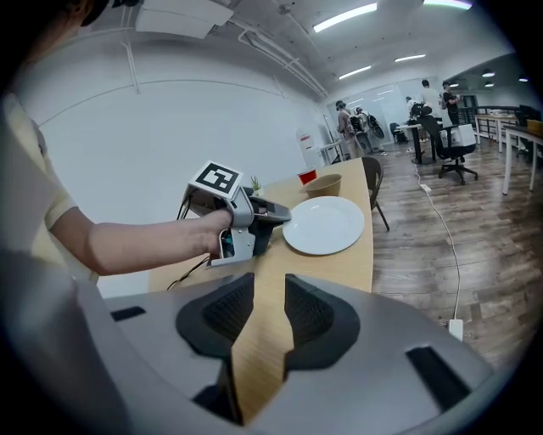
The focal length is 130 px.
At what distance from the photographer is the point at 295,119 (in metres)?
2.457

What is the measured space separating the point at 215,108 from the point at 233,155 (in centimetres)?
60.6

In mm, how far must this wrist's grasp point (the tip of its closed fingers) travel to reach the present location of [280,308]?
79

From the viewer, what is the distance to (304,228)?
24.9 centimetres

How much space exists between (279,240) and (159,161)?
106.1 cm

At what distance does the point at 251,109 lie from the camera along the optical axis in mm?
1498

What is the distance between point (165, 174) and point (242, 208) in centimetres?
98.8

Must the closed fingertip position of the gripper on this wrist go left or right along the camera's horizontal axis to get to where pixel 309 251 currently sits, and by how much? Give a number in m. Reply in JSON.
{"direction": "right", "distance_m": 0.070}

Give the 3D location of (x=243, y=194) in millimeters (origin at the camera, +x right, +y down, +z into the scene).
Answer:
(-41, -28, 186)

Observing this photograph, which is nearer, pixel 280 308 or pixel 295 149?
pixel 280 308

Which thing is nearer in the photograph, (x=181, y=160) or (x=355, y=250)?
(x=355, y=250)

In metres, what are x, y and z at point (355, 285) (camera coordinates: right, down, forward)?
(0.100, 0.085, 0.123)

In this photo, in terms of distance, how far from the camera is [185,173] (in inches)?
34.54

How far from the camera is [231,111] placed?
124.8 cm

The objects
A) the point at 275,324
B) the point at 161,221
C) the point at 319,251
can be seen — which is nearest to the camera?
the point at 275,324

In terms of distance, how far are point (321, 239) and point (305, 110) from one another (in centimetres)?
415.8

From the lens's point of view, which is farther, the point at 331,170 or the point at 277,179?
the point at 277,179

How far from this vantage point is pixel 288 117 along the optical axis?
2.235 meters

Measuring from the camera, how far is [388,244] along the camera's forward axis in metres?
0.886

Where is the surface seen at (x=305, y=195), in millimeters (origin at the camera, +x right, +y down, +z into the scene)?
(123, -63, 455)

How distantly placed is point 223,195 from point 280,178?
67.39 inches

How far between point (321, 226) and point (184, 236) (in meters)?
0.234

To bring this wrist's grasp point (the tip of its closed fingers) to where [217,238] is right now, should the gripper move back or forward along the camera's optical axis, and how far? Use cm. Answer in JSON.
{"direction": "forward", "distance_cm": 7.0}

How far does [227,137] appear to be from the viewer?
119.9 cm

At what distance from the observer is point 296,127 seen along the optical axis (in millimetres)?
2420

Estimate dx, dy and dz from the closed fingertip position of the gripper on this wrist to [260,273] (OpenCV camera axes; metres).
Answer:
(-0.013, 0.053, 0.106)

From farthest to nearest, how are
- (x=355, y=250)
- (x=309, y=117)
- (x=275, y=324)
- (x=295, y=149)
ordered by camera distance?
1. (x=309, y=117)
2. (x=295, y=149)
3. (x=355, y=250)
4. (x=275, y=324)
